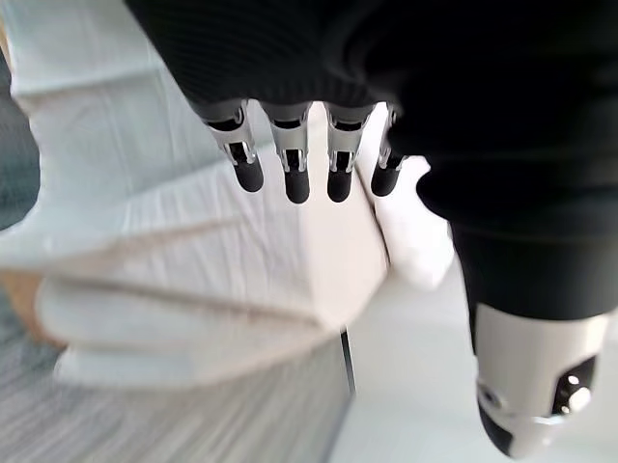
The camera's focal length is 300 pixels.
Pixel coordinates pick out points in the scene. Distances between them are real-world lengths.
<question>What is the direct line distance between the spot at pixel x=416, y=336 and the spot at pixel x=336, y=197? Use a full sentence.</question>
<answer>Taking depth into account, the spot at pixel x=416, y=336 and the spot at pixel x=336, y=197 are 152.6 cm apart.</answer>
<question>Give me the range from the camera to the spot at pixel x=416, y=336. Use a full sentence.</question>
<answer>In this image, the depth of the spot at pixel x=416, y=336 is roughly 154.8 cm.</answer>
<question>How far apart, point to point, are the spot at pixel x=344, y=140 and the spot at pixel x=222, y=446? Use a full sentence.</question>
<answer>The spot at pixel x=222, y=446 lies at a distance from the spot at pixel x=344, y=140 of about 108.8 cm.</answer>
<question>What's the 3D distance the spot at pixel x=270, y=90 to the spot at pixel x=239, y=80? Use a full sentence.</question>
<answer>The segment joining the spot at pixel x=270, y=90 and the spot at pixel x=239, y=80 has a length of 0.8 cm.</answer>
